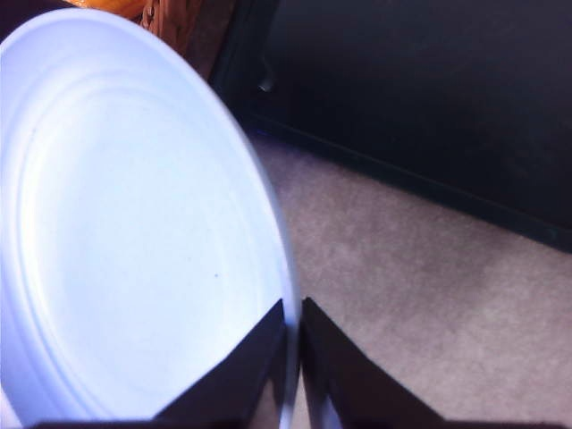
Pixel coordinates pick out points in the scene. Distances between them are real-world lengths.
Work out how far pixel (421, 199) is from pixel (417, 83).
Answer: roughly 2.6 in
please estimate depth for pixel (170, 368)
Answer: roughly 6.5 in
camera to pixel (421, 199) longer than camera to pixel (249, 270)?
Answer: yes
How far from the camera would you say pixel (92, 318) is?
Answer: roughly 7.5 in
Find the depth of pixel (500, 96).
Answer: roughly 8.4 in
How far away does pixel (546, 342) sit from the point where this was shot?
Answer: roughly 7.8 in
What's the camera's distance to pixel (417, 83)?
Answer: roughly 9.2 in
